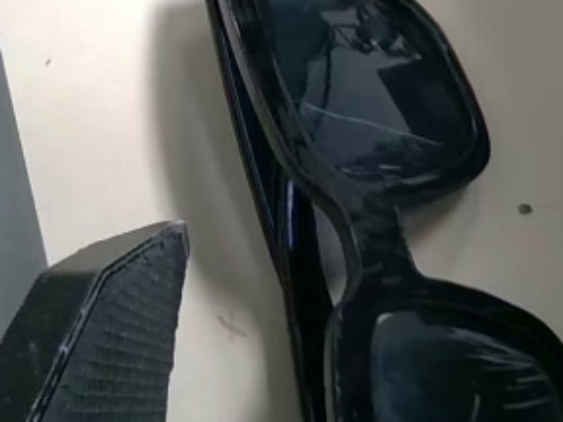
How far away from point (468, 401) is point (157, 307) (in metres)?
0.050

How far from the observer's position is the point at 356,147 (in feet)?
0.427

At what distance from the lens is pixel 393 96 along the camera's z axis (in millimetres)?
142

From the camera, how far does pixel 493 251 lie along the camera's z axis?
14.0cm

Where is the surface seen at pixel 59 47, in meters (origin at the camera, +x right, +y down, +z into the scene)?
(-0.041, -0.031, 0.149)

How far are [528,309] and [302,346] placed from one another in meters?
0.042

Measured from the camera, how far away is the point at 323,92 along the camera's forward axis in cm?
13.5

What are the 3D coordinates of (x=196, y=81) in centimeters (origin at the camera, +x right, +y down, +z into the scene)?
(-1.6, -2.5, 14.8)

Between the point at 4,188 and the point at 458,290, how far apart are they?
7.0 cm

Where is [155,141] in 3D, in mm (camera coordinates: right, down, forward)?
(-22, -13, 143)

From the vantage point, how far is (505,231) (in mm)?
141

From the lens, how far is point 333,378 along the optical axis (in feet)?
0.364

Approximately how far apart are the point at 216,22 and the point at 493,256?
0.067 m

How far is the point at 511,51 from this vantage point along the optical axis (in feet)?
0.520

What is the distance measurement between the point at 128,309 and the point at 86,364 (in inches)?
0.50

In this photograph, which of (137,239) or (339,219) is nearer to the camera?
(137,239)

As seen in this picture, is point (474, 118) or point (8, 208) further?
point (474, 118)

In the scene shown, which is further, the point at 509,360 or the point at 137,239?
the point at 509,360

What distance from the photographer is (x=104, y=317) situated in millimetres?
78

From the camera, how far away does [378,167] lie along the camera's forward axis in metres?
0.130

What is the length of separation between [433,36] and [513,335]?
65mm
